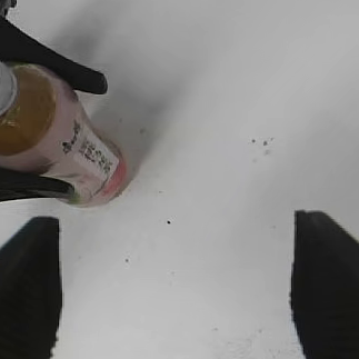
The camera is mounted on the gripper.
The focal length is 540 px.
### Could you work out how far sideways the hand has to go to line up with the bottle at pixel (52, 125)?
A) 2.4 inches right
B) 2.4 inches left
B

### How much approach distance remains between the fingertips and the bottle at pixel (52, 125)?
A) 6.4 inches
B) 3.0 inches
A

